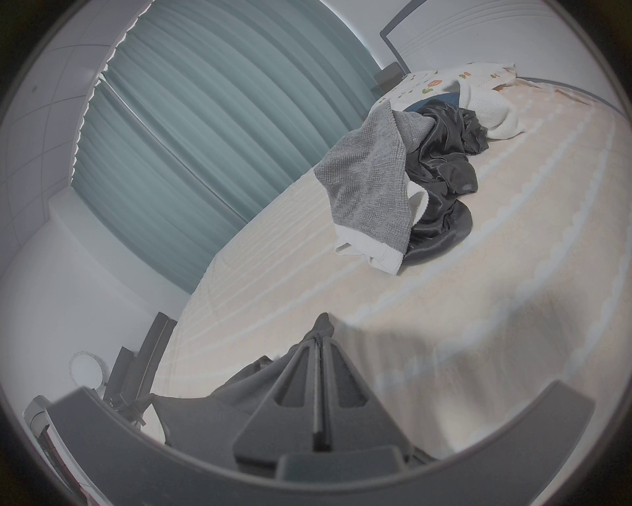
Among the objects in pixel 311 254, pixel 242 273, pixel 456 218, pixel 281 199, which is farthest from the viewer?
pixel 281 199

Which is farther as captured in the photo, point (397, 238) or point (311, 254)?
point (311, 254)

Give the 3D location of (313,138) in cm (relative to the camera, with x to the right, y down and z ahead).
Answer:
(-2.1, -89.3, 117.4)

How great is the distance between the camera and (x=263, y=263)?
48.0 centimetres

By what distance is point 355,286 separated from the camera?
219 millimetres

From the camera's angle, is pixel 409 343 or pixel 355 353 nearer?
pixel 409 343

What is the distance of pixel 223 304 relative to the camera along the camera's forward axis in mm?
493

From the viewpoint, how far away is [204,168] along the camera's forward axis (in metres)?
1.214

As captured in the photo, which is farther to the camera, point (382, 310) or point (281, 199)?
point (281, 199)

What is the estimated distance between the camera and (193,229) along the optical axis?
1547mm

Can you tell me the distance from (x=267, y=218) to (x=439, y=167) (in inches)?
31.59

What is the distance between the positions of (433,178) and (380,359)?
0.687 ft

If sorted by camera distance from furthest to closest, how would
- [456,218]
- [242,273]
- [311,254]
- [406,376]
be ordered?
[242,273]
[311,254]
[456,218]
[406,376]

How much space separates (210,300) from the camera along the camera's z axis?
63.0 cm

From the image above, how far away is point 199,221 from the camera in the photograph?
1.504 metres

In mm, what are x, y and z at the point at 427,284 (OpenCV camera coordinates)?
(115, 32, 155)

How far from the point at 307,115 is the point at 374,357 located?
146.3cm

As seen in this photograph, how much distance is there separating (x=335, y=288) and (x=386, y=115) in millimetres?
243

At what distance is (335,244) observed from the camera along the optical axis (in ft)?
0.946

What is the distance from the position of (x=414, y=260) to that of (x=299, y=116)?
138.3cm

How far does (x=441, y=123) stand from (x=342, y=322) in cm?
31.4

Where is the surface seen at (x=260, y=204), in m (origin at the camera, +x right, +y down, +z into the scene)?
(-0.506, -0.444, 1.476)

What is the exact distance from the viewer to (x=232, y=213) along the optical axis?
1.499 meters
